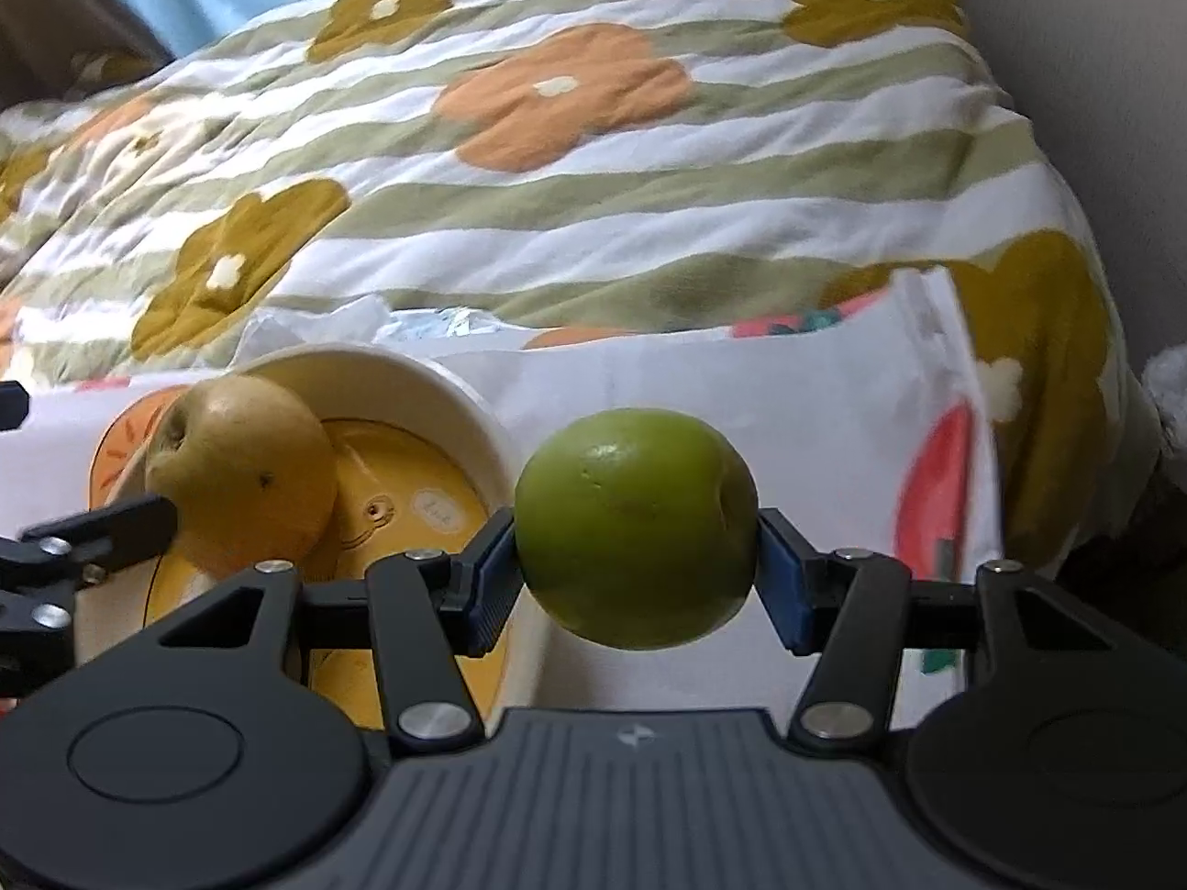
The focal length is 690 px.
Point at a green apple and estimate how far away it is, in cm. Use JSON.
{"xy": [636, 506], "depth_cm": 11.5}
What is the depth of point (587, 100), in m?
0.692
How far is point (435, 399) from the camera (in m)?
0.229
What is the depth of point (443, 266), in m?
0.577
